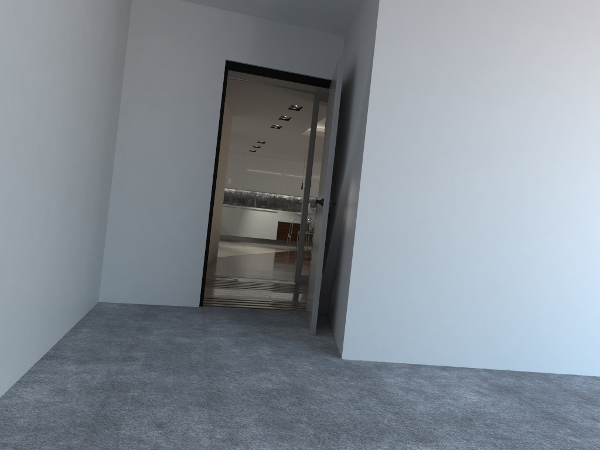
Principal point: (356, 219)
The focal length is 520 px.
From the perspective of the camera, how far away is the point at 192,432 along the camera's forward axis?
190cm

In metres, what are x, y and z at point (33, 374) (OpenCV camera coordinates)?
(-1.46, 0.70, 2.32)

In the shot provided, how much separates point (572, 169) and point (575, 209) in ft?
0.87

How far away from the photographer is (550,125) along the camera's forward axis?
131 inches

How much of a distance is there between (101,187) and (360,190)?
1.92 m

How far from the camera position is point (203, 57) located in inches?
169

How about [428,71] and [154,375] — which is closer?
[154,375]

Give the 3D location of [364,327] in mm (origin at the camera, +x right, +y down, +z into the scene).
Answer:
(45, 659, 3164)

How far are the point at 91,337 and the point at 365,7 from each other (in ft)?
9.20

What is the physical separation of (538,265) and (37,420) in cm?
279

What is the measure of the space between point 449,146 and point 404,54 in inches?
25.1

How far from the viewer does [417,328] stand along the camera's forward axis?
321 centimetres

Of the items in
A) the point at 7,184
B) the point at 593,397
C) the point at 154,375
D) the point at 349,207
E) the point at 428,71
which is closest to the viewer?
the point at 7,184

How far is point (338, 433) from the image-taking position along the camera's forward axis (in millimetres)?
2031

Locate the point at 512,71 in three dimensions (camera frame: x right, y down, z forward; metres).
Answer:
(1.00, -0.95, 3.29)

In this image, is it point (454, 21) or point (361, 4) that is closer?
point (454, 21)

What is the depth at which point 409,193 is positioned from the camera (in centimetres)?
320

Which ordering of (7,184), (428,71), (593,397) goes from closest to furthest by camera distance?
1. (7,184)
2. (593,397)
3. (428,71)

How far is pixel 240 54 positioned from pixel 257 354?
259cm

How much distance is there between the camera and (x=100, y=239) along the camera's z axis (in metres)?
3.87

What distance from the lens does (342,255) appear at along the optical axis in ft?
12.3

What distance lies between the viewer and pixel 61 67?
93.3 inches
